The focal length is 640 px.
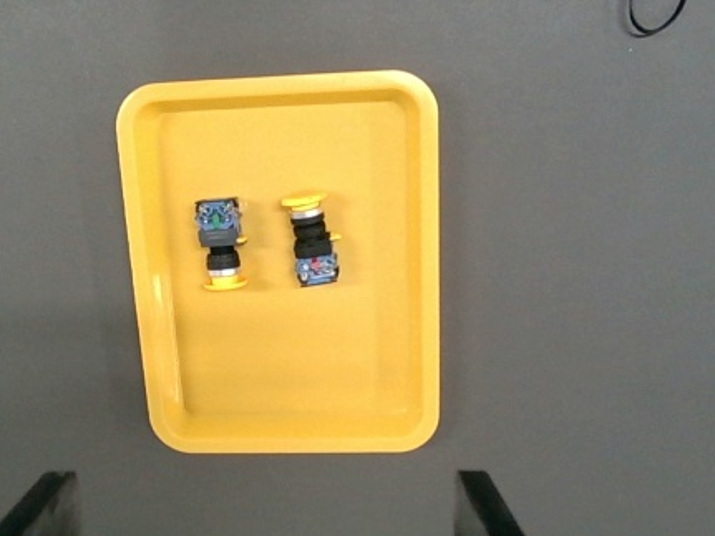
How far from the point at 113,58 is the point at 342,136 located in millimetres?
211

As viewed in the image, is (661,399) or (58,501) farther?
(661,399)

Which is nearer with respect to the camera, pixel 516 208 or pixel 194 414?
pixel 516 208

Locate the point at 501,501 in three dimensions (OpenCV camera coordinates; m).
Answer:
(0.029, 0.047, 0.133)

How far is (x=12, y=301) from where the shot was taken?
0.589 metres

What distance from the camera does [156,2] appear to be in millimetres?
530

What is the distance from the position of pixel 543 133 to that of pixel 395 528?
15.73 inches

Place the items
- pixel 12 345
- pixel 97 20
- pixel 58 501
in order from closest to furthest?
pixel 58 501, pixel 97 20, pixel 12 345

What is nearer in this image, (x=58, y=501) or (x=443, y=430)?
(x=58, y=501)

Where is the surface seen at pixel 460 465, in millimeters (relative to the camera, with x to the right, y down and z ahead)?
(97, 189, 626)

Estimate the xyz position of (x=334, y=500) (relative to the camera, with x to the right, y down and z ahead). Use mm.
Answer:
(-24, 230, 635)

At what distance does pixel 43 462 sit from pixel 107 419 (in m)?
0.088

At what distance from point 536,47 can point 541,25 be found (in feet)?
0.056

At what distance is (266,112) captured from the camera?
21.58 inches

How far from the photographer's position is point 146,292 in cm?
56.2

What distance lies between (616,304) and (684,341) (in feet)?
0.231

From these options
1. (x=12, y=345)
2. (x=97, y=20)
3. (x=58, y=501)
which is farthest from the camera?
(x=12, y=345)

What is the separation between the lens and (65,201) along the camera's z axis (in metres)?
0.568

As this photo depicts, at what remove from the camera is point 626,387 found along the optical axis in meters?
0.608

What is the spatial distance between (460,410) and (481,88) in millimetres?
291

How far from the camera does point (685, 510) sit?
636mm

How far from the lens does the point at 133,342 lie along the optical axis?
0.598 m

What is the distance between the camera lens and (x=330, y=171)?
560 mm
